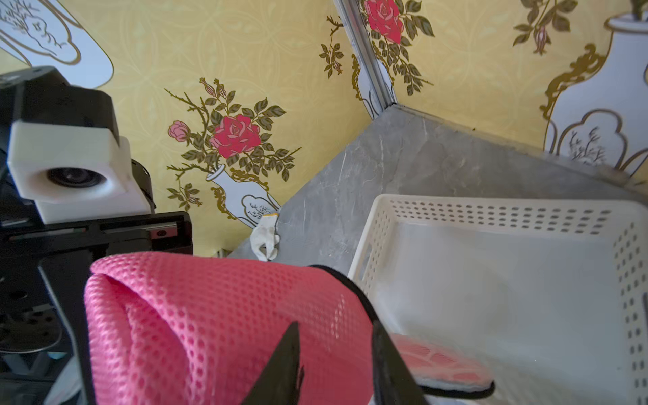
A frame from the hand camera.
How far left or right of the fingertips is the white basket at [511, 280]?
Right 0.274 m
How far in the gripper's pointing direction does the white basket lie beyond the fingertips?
~0.203 m
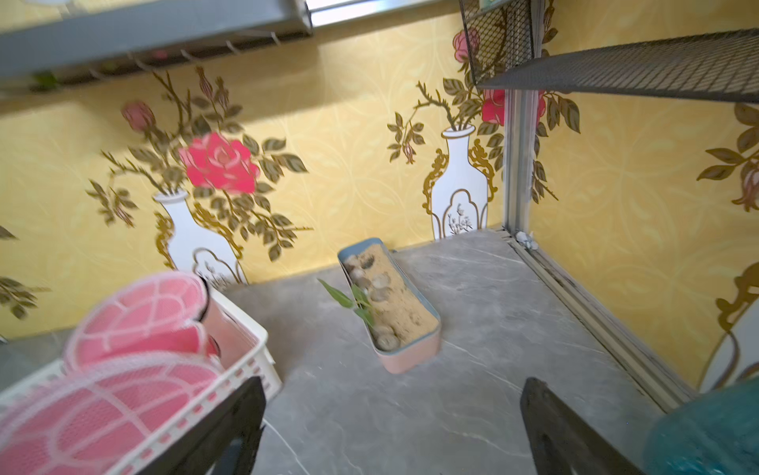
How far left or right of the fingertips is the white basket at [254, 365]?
Left 0.152 m
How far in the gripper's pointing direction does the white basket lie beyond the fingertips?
~0.146 m
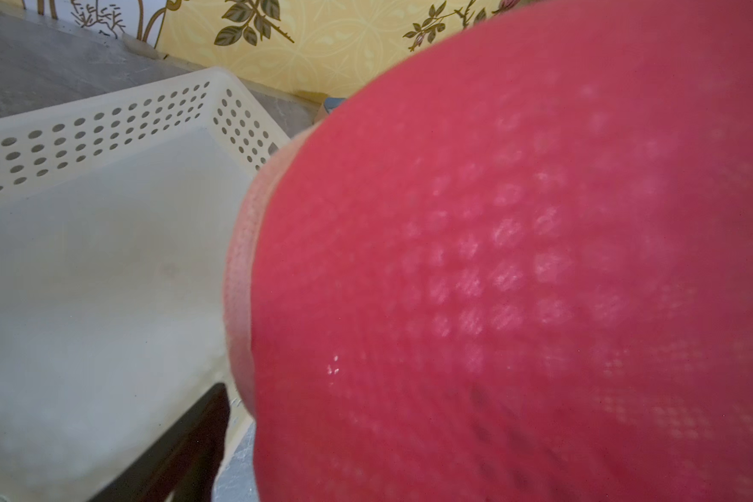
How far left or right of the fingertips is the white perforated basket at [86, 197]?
Left 0.239 m
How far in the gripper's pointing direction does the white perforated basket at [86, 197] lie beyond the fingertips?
~0.190 m
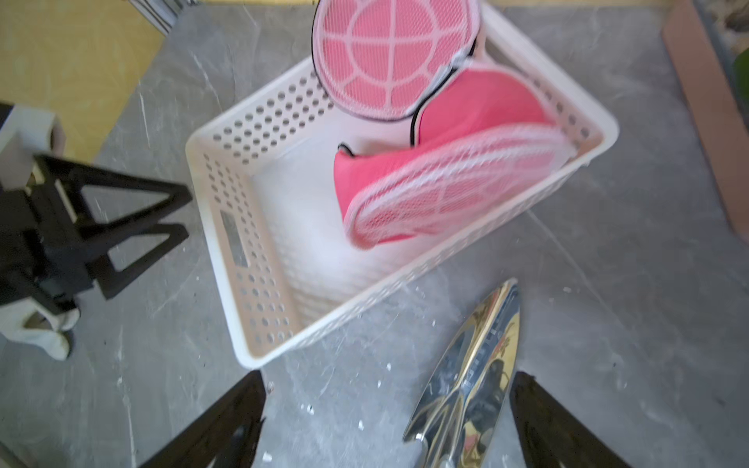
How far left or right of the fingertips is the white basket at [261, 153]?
Left 0.166 m
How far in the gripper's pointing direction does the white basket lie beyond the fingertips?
~0.299 m
